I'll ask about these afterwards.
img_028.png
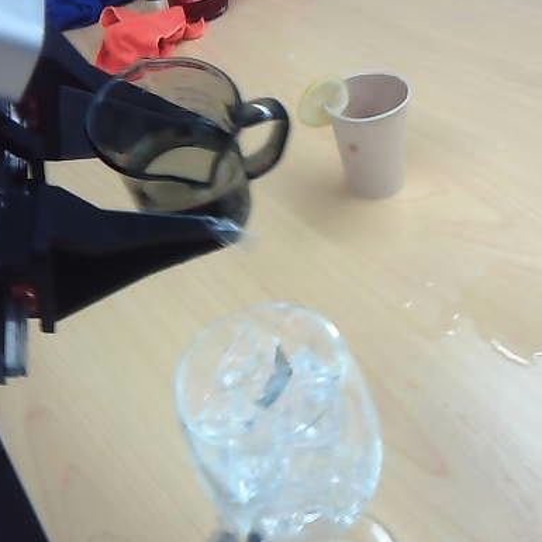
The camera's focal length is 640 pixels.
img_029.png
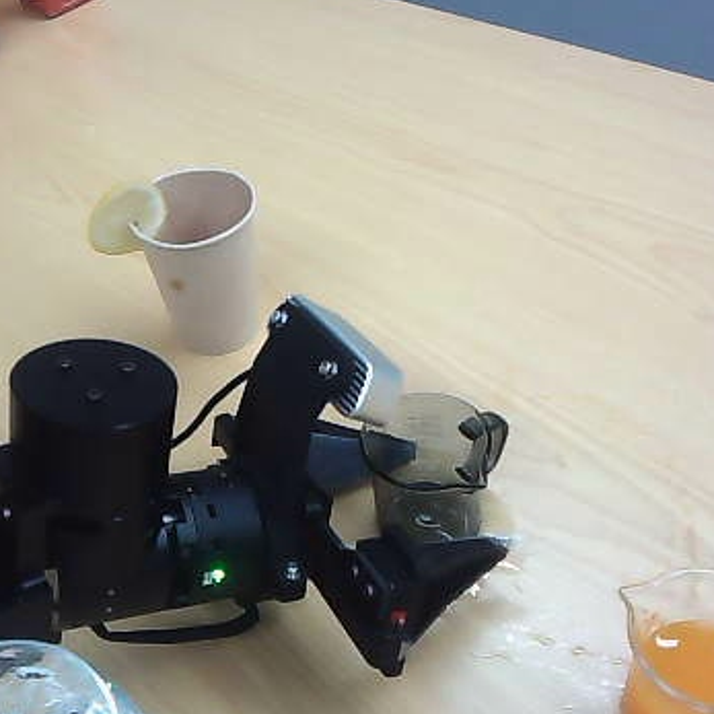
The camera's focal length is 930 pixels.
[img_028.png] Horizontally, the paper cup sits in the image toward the right.
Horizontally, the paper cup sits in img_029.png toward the left.
